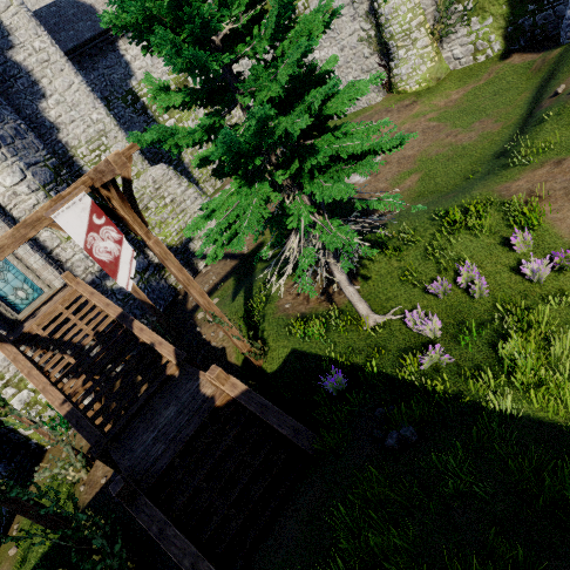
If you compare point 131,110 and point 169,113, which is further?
point 169,113

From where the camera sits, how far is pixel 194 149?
31385mm

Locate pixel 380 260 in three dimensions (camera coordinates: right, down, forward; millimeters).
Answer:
(3129, -762, 12561)

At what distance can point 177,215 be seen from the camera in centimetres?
2171

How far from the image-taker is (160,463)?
26.2 ft

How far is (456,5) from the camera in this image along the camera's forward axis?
837 inches

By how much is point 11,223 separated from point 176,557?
1382cm

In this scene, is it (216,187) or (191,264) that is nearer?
(191,264)

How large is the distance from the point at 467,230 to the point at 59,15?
29.2m

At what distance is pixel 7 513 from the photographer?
1424 cm

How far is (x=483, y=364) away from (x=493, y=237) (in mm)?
4356

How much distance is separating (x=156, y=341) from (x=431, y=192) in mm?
11922

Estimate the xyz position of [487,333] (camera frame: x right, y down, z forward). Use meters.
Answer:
(4.44, 1.10, 8.41)

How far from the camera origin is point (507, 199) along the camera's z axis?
36.4 feet

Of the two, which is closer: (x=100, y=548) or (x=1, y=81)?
(x=100, y=548)

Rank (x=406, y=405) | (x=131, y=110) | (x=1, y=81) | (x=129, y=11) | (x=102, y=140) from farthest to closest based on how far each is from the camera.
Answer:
(x=131, y=110), (x=102, y=140), (x=1, y=81), (x=406, y=405), (x=129, y=11)

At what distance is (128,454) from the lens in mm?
9008

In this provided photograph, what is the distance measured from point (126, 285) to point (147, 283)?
38.1ft

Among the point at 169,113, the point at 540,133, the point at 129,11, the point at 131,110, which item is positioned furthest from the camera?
the point at 169,113

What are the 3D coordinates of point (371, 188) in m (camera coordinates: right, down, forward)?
(4.09, -4.59, 18.37)

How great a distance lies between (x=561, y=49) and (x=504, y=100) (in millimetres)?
2620

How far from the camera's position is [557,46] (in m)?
18.1

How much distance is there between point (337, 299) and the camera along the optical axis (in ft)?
40.5
